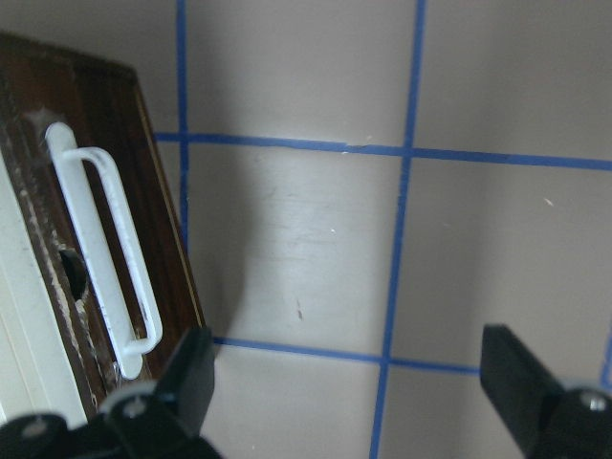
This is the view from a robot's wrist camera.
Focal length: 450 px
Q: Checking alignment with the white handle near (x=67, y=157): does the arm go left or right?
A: left
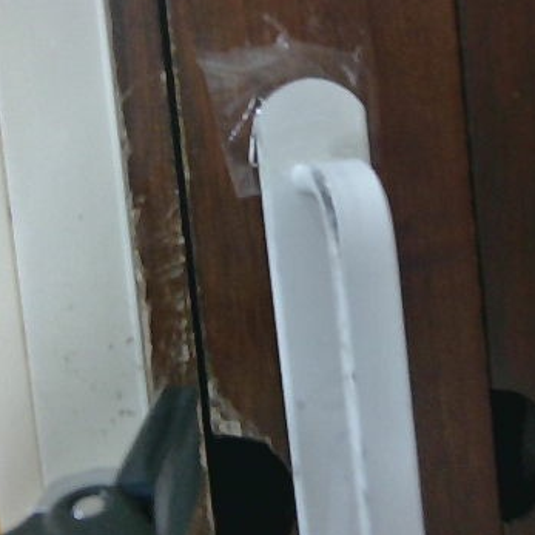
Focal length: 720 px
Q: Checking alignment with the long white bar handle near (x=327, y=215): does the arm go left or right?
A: left
